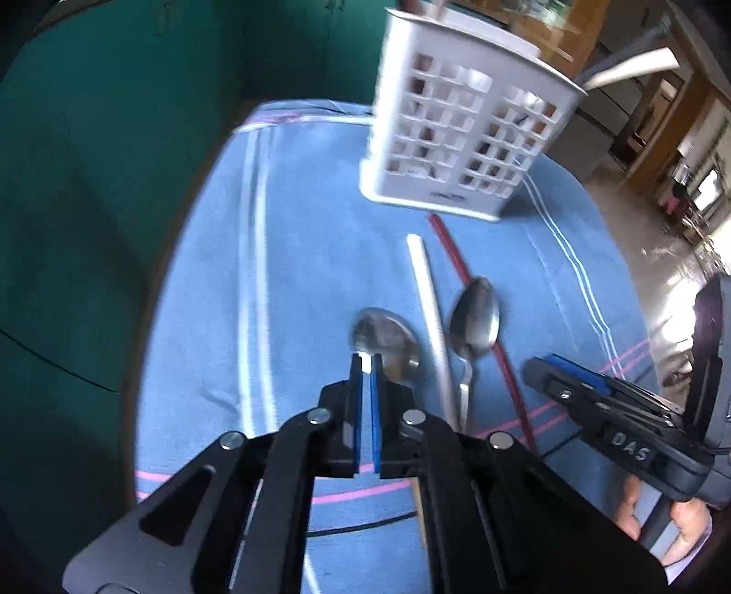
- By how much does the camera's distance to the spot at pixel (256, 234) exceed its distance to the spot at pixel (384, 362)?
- Approx. 3.5 cm
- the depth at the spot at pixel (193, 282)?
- Approx. 16.7 cm
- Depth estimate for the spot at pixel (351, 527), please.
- Approx. 11.1 cm
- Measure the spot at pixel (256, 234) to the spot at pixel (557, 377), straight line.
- Approx. 22.4 cm
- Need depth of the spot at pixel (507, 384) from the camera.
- Approx. 17.0 cm
